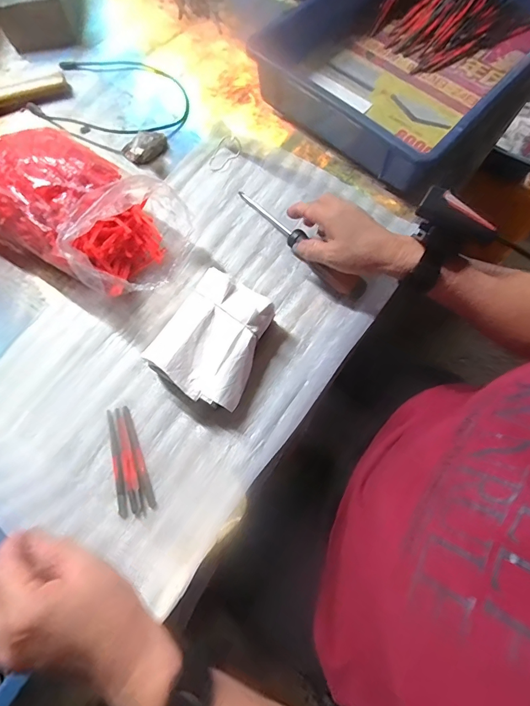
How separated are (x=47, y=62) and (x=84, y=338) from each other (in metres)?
0.469

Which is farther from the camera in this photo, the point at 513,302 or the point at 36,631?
the point at 513,302

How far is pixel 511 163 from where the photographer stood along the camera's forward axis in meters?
0.802

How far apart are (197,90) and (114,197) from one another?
11.26 inches

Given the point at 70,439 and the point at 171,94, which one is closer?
the point at 70,439

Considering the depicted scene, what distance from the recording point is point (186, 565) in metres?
0.372

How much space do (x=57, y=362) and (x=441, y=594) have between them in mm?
416

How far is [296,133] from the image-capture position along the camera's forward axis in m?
0.546

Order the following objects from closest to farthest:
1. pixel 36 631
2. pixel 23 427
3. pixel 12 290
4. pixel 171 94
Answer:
pixel 36 631, pixel 23 427, pixel 12 290, pixel 171 94

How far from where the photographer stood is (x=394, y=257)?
38.4 centimetres

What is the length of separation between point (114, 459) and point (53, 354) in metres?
0.144

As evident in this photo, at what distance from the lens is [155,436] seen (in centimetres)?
41.8

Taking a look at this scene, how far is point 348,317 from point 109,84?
1.651 ft

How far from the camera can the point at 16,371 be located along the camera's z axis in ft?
1.470

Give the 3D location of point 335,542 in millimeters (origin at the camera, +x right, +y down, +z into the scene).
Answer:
(70, 188, 412)

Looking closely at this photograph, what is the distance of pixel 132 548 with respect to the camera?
382mm

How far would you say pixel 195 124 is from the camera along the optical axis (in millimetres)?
557

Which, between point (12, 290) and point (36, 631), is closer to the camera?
point (36, 631)

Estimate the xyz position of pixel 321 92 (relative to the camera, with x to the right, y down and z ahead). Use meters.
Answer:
(0.066, -0.310, 0.469)

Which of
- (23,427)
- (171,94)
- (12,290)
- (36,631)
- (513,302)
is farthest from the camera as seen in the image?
(171,94)

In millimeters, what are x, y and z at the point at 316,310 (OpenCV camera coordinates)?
(58, -50, 458)

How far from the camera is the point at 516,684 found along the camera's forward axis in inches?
6.69

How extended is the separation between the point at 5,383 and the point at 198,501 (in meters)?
0.246
